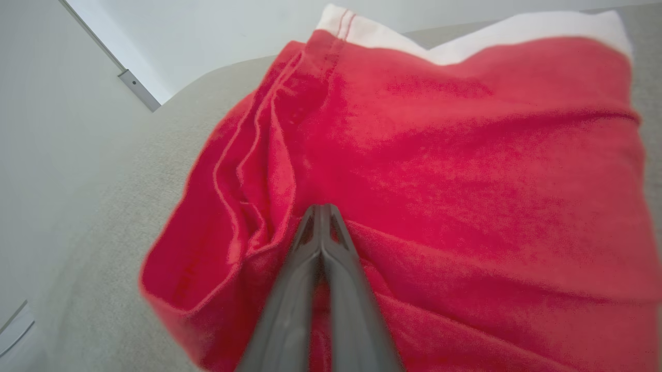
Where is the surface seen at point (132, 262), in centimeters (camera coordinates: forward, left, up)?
(20.5, 16.5, -4.7)

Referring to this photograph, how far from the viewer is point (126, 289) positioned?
7.47 inches

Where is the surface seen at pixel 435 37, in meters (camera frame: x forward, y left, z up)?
(0.246, -0.103, 0.167)

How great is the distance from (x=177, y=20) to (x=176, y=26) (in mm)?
20

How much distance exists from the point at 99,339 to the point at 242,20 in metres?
0.669

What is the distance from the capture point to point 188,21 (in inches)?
25.31

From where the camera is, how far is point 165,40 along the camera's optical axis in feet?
2.381

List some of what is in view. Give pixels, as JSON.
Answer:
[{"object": "red garment", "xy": [465, 155]}]

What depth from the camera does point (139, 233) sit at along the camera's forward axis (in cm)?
21.7

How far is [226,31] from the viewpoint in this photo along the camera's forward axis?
62.0 centimetres

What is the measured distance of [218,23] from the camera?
2.006ft

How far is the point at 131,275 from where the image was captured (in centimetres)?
19.8

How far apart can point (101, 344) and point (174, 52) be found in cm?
86.8

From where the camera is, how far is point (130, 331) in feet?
0.542
